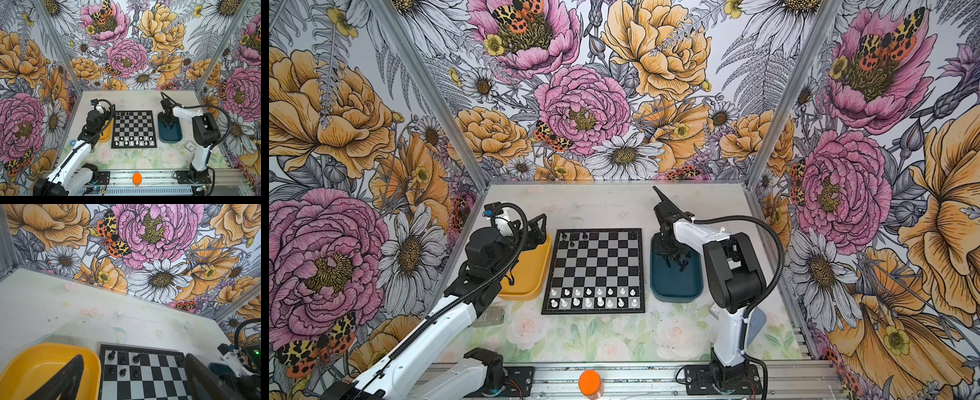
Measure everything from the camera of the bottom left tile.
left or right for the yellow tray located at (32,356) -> left
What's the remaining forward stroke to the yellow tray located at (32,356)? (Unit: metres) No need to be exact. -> ~0.10 metres
